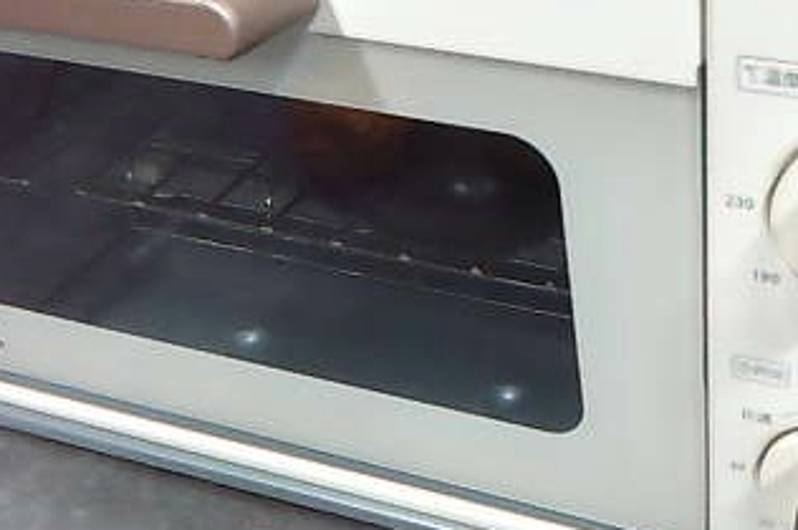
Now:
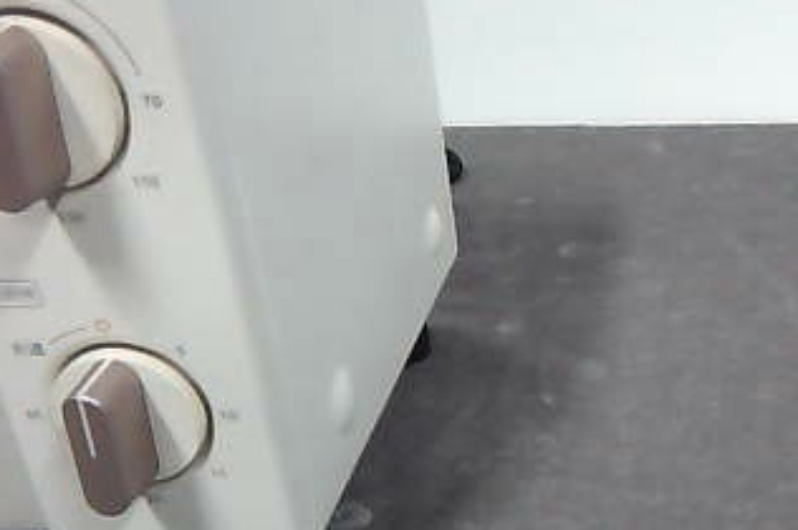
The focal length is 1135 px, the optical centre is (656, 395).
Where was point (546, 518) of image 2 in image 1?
out of view
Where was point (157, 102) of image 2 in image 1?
out of view
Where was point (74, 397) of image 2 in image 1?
out of view
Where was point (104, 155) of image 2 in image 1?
out of view
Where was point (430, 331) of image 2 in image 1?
out of view
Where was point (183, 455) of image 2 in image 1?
out of view
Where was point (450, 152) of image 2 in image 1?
out of view
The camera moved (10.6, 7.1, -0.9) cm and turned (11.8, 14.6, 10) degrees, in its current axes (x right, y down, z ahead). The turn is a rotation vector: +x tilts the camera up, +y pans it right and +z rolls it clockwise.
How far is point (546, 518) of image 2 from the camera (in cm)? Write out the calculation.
Same point in image 1: out of view, so can't triangulate
Depth by eye ≈ 36.1 cm
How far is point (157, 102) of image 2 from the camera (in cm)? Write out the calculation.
Same point in image 1: out of view, so can't triangulate
Depth by eye ≈ 23.0 cm
